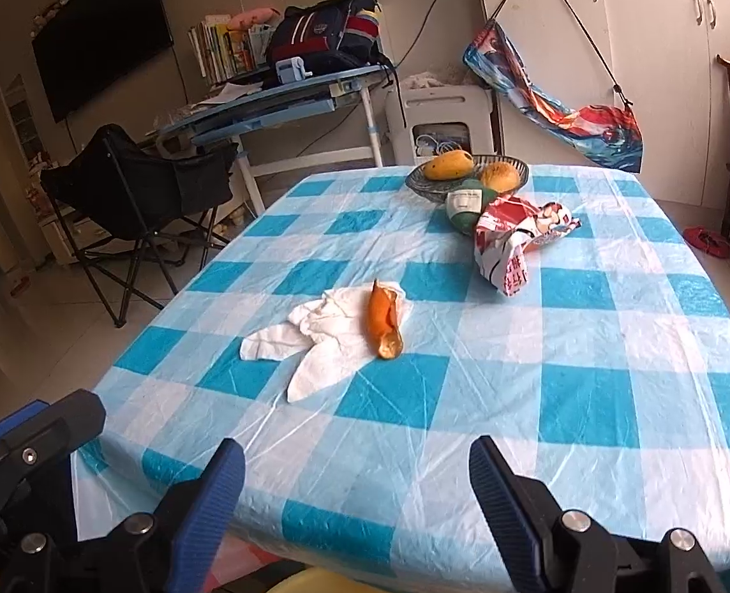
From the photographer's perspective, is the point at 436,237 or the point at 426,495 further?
the point at 436,237

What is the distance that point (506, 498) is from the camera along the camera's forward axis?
7.9cm

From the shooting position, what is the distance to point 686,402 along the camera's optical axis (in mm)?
154

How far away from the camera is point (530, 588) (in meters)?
0.06

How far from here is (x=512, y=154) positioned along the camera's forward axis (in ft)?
3.96

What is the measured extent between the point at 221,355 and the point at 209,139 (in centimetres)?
126.1

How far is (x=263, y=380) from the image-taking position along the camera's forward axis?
24.1 centimetres

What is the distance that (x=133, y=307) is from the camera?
136.4 centimetres

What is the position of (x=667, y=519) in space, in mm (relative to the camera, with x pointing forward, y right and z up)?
(109, 131, -89)

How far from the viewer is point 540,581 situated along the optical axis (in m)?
0.06

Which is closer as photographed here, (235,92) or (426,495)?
(426,495)

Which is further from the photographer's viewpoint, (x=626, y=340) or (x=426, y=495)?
(x=626, y=340)

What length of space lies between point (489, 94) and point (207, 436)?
128.0cm

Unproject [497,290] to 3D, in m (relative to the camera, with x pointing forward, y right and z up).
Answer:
(0.274, 0.096, 0.006)

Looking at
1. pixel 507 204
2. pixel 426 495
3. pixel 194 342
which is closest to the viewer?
pixel 426 495

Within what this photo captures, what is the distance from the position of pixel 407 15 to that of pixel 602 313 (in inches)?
56.82

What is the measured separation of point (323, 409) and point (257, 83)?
4.614 ft

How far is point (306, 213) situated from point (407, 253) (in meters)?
0.18

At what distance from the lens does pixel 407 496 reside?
156mm

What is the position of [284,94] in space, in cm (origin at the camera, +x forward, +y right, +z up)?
(110.2, -24.6, 64.3)

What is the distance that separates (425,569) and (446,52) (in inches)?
60.52

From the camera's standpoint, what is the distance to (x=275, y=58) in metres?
1.02

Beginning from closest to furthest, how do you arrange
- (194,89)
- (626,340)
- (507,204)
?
(626,340) < (507,204) < (194,89)
